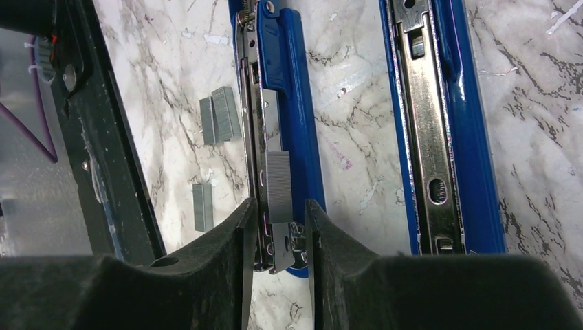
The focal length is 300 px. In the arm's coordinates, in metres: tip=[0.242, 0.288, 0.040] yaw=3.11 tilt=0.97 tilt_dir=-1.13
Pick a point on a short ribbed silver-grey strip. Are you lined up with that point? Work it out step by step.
Short ribbed silver-grey strip: pixel (223, 96)
Spot straight below the gripper: (282, 204)
Gap right in the image ≈ -0.063 m
Gap up in the image ≈ 0.064 m
Image right, in the arm's axes = (cos(yaw), sin(yaw)) = (cos(3.11), sin(3.11)) = (-1.000, 0.032)
Image up, in the arm's axes = (-sin(yaw), cos(yaw)) = (-0.032, -1.000)
Move = gap right × image right + gap up × image up = -0.063 × (-1.000, 0.032) + 0.064 × (-0.032, -1.000) = (0.061, -0.066) m
Target = tip + move = (0.242, 0.288) + (0.061, -0.066) = (0.303, 0.222) m
Distance to move = √(0.061² + (-0.066)²) = 0.090 m
Lined up (within 0.02 m)? 0.090 ≥ 0.02, so no
